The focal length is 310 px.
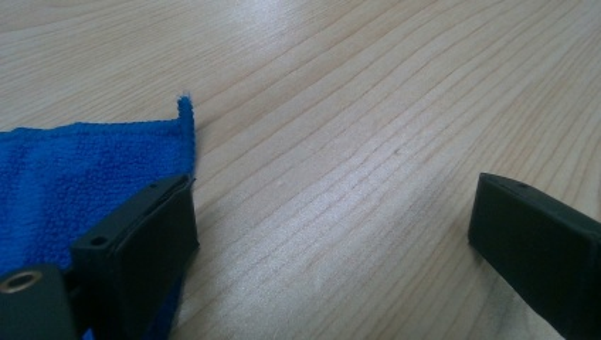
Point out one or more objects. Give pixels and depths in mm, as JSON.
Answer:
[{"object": "blue cloth", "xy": [78, 177], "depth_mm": 104}]

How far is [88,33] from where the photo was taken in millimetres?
143

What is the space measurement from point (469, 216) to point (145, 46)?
0.495ft

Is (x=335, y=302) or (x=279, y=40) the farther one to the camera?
(x=279, y=40)

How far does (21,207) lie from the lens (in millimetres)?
100

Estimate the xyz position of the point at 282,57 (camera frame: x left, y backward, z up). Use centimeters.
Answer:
(0.8, -13.6, 5.0)

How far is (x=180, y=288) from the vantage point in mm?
92

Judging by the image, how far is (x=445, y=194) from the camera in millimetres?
106

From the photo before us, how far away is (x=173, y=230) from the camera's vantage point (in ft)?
0.245

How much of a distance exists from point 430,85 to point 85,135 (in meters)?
0.135

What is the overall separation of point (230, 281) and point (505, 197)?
78 mm

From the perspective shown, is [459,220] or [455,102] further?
[455,102]

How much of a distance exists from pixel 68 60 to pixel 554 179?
20.2 cm

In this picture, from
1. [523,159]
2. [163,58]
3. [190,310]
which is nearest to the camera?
[190,310]

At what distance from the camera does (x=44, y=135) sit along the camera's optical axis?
0.112 metres

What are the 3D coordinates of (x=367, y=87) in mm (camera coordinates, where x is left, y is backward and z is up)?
(-28, -128, 35)

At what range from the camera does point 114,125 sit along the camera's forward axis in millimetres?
115

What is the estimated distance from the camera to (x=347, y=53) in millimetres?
137
